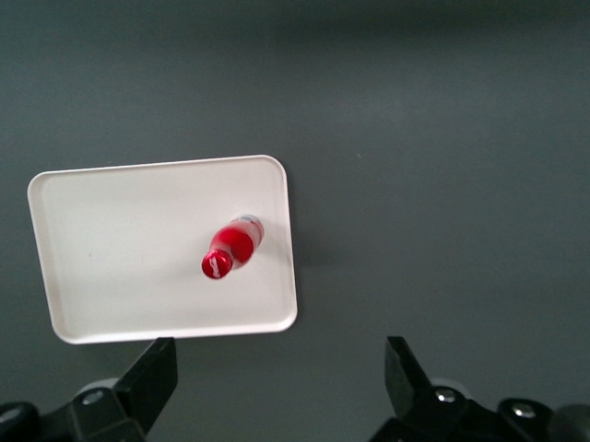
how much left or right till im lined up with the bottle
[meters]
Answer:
0.062 meters to the left
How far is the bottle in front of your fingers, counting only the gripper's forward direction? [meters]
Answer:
0.234 meters
